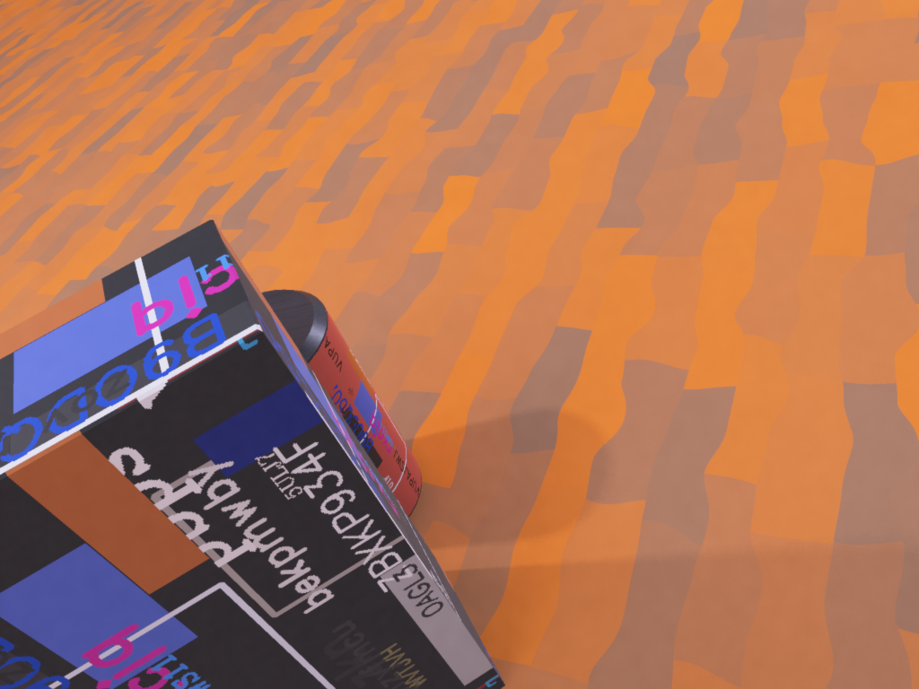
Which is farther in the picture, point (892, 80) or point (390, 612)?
point (892, 80)

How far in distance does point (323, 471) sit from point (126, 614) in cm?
6.5

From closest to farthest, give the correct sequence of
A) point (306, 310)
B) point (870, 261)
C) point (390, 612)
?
point (390, 612)
point (306, 310)
point (870, 261)

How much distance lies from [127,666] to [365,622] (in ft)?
0.236

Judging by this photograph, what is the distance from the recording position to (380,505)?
9.17 inches

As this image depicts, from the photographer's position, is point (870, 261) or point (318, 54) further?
point (318, 54)

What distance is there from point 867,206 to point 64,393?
0.419m

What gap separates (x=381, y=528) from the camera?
0.783 feet

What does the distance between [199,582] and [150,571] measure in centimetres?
1.5

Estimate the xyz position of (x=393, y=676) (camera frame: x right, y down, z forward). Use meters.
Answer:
(-0.023, 0.118, 0.283)

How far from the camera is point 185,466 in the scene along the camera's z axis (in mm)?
196

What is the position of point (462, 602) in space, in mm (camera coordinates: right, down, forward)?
(1, 114, 353)

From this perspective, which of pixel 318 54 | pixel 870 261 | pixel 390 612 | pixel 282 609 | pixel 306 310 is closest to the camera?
pixel 282 609

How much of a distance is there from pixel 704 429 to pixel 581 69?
391 mm

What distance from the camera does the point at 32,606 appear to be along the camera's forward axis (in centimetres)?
19.9

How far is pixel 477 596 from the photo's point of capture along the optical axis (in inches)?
13.90

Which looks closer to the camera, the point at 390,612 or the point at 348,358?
the point at 390,612

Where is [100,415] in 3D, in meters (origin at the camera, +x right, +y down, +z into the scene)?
(-0.081, 0.016, 0.180)

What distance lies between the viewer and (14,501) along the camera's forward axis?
181mm

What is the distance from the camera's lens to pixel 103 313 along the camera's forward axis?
0.695 ft

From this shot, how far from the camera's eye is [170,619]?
222mm

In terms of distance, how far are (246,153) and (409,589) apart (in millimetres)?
588

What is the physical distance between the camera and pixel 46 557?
0.193 m
